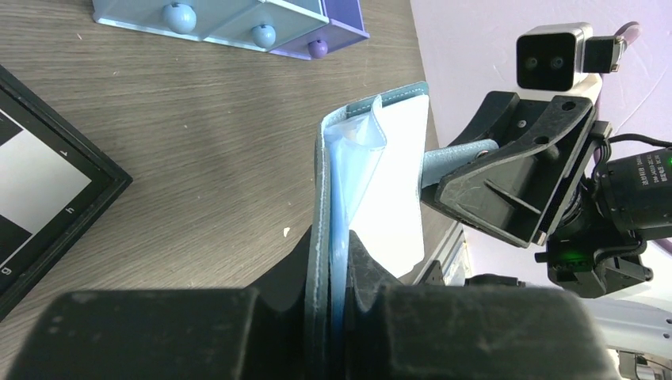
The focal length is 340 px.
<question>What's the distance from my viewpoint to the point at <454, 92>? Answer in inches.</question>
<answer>About 28.0 in from the camera.</answer>
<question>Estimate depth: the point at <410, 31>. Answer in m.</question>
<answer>Roughly 0.670 m.</answer>
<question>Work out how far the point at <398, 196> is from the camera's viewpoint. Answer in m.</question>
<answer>Its depth is about 0.163 m.</answer>
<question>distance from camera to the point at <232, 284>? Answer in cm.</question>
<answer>Depth: 27.1 cm.</answer>
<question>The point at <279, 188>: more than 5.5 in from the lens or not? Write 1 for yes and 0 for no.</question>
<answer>1</answer>
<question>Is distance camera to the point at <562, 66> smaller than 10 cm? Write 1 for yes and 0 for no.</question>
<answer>0</answer>
